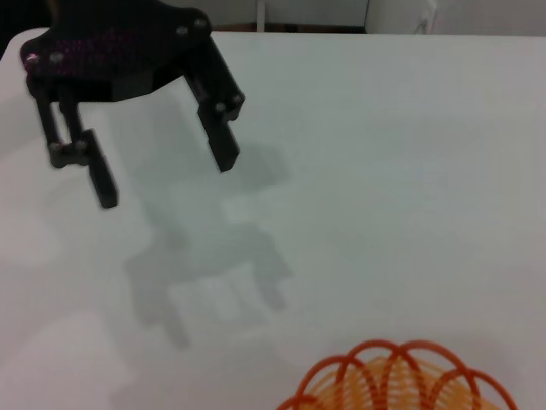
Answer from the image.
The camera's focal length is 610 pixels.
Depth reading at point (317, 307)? 38.2 centimeters
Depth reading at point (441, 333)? 37.5 centimeters
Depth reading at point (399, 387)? 29.7 centimeters
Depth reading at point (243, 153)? 49.2 centimeters
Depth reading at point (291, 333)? 36.6 centimeters
